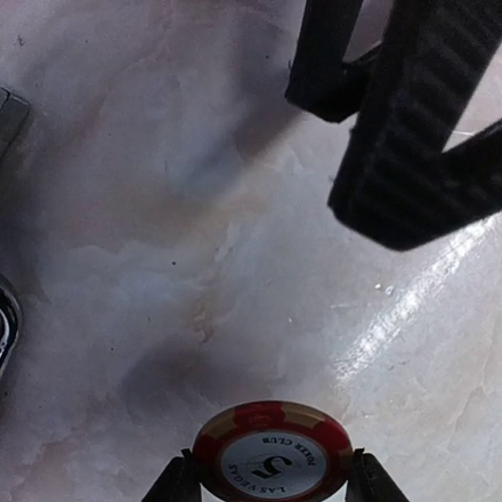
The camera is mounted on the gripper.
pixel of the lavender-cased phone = No lavender-cased phone visible.
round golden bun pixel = Not visible.
